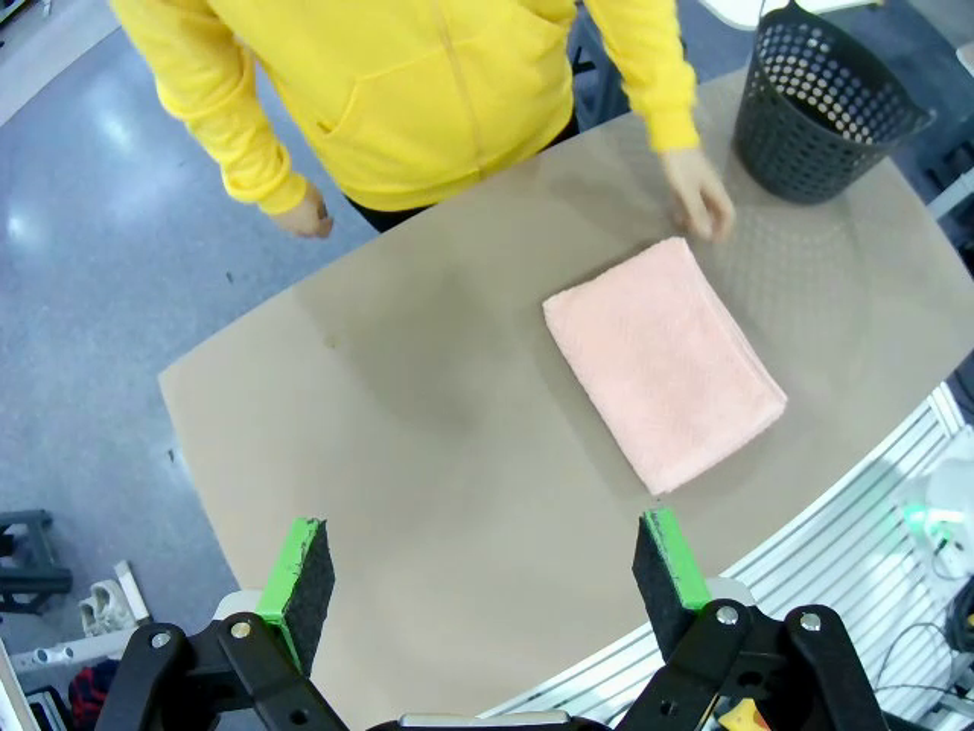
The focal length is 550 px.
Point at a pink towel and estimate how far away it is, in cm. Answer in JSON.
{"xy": [677, 384], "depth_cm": 59.7}
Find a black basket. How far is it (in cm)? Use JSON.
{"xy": [824, 113], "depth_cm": 69.5}
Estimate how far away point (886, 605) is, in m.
0.69
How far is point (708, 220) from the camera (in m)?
0.62
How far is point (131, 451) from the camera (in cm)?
158.0
